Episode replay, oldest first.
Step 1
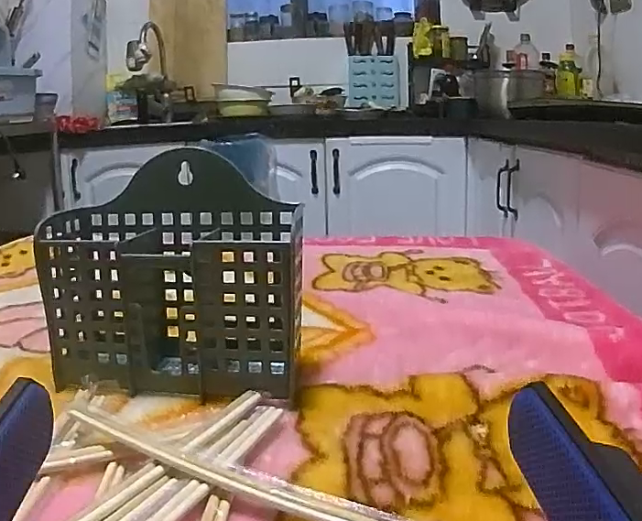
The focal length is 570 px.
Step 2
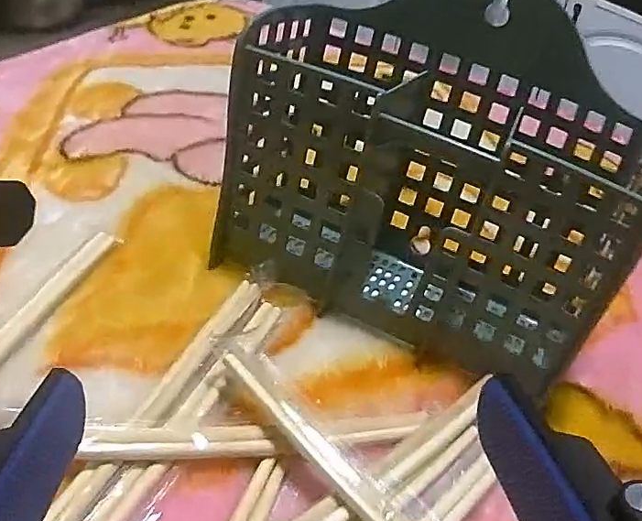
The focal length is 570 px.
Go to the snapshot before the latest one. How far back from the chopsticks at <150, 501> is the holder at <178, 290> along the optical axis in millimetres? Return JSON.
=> {"estimate_mm": 109}
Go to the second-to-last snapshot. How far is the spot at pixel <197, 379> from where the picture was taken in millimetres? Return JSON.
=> {"estimate_mm": 357}
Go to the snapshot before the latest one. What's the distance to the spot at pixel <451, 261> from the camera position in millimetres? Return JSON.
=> {"estimate_mm": 702}
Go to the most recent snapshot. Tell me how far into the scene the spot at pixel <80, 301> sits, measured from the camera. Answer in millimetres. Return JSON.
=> {"estimate_mm": 233}
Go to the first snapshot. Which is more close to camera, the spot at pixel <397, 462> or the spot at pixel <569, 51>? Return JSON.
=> {"estimate": "spot at pixel <397, 462>"}
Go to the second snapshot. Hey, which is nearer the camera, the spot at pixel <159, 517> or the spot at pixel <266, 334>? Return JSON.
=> {"estimate": "spot at pixel <159, 517>"}
